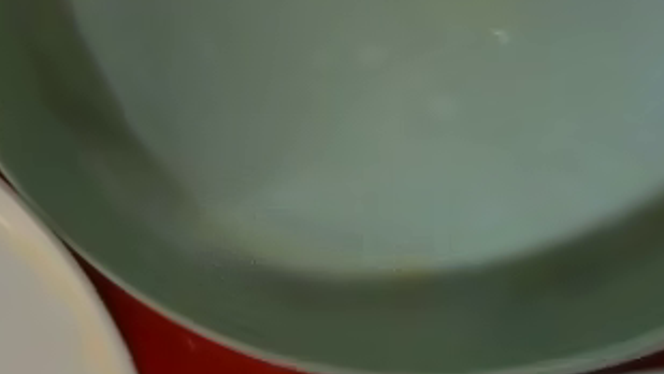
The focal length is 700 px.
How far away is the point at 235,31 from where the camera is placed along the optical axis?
0.485 ft

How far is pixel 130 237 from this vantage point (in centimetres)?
13.9

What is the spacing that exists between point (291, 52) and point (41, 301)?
7.9cm

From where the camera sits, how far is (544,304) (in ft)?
0.468

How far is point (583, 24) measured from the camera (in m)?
0.148

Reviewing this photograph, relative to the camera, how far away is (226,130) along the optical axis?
14.9 centimetres

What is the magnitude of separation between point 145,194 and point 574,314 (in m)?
0.087

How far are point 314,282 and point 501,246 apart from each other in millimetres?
38

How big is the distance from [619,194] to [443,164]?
3.3 cm

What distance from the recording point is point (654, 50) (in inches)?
5.83

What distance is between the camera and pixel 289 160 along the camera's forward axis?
0.150 meters

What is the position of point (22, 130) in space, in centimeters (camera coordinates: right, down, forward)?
(-6.3, -1.2, 13.5)

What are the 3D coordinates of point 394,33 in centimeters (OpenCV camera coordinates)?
(1.1, -3.0, 14.9)

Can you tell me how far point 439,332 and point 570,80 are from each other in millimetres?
55

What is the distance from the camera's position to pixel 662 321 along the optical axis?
0.450 feet

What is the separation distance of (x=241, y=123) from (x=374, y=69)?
2.9 cm

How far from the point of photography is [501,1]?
0.487 feet

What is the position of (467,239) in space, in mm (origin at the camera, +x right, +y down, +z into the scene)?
(26, 11, 149)
